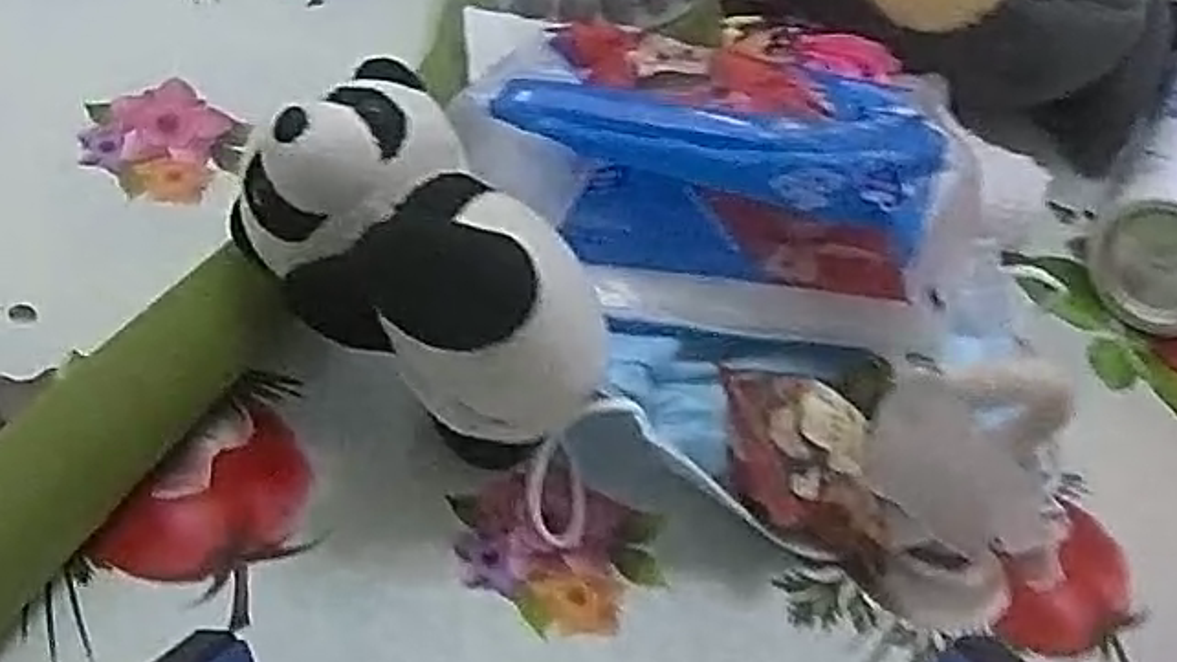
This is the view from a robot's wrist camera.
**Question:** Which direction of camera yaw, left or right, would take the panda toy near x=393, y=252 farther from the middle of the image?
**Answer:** right

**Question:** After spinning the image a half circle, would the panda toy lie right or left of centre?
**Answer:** right

